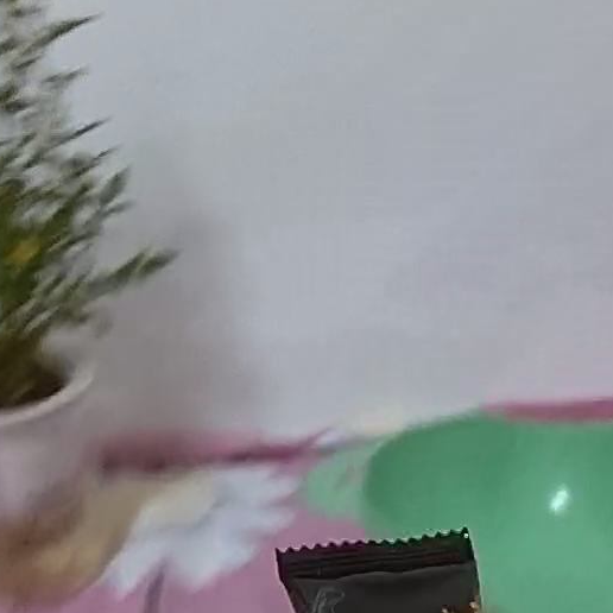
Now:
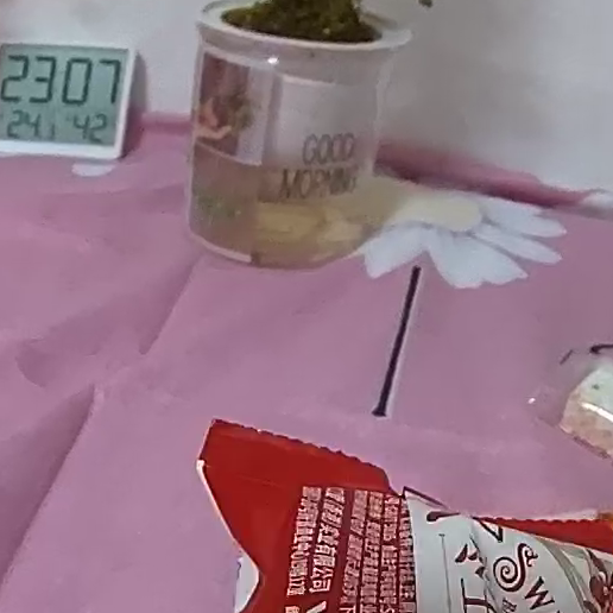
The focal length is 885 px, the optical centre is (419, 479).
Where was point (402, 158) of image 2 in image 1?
[139, 452]
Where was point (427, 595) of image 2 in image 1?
out of view
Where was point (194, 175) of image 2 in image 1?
out of view
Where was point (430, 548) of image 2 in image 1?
out of view
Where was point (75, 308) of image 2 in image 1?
out of view
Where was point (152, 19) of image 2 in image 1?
out of view
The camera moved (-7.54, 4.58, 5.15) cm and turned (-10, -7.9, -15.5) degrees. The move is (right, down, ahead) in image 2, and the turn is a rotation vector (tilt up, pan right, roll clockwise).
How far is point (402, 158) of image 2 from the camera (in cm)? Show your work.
Match in image 1: (139, 452)
Lens distortion: too large to triangulate
Depth by eye ≈ 55.1 cm
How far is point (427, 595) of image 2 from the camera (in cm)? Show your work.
Match in image 1: out of view, so can't triangulate
Depth by eye ≈ 11.7 cm
